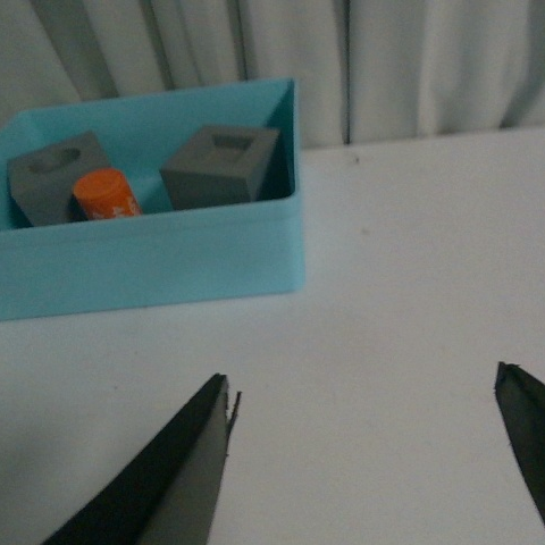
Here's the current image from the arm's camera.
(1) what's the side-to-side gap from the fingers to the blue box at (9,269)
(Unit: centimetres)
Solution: 25.0 centimetres left
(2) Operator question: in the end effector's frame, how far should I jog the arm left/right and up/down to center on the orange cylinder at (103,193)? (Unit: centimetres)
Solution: 18.3 centimetres left, then 6.1 centimetres down
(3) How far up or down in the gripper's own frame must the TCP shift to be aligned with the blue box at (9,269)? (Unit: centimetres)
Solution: 10.7 centimetres down
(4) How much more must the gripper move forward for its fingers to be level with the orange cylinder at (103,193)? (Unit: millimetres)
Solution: 293 millimetres
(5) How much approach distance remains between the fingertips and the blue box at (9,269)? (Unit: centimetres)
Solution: 24.2 centimetres
